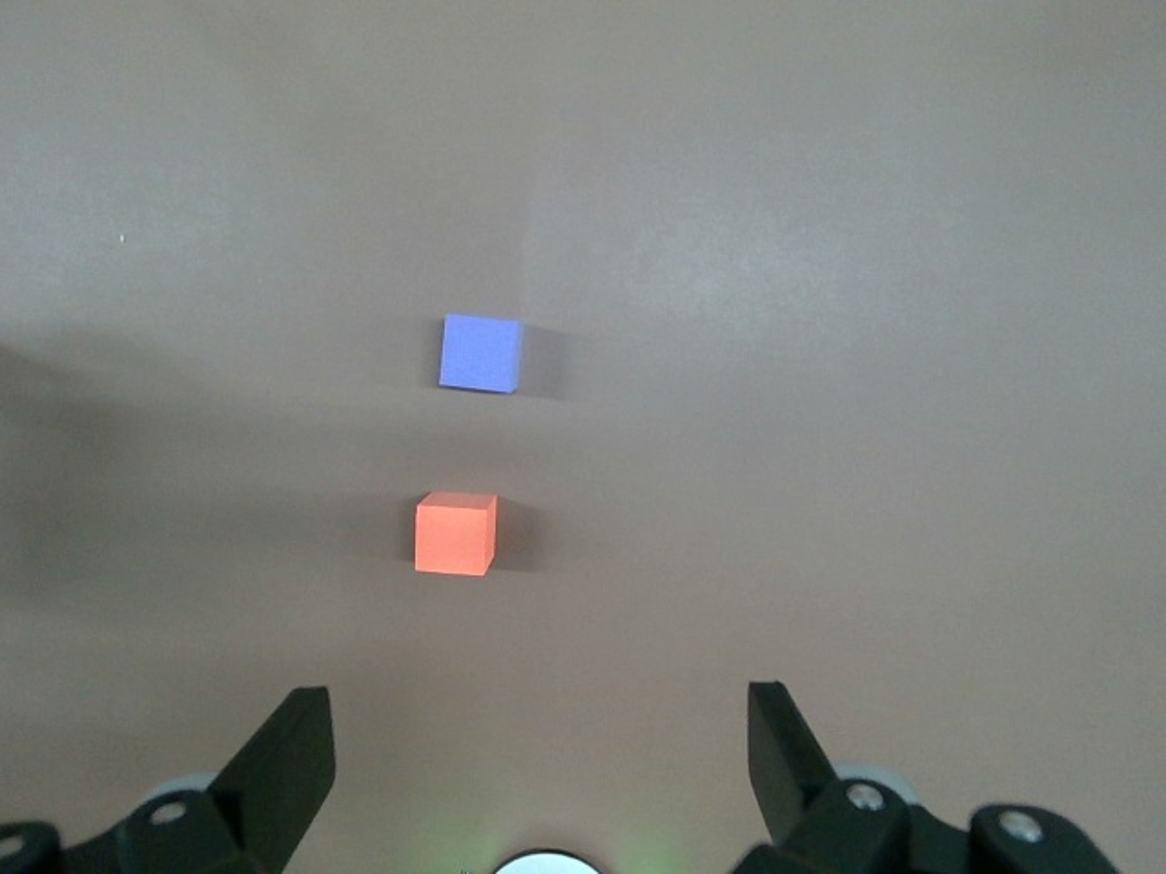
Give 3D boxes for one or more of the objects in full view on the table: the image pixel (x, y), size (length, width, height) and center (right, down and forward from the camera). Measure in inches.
orange cube: [454, 532], [2.7, 2.6, 2.4], [-4.4, 3.2, 25.6] in

